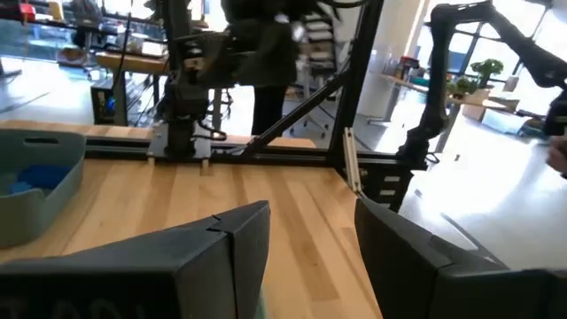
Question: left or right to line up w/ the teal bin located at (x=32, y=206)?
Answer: left

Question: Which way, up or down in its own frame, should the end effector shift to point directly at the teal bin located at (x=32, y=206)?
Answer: down

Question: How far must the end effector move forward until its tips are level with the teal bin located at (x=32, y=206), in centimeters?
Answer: 20.1

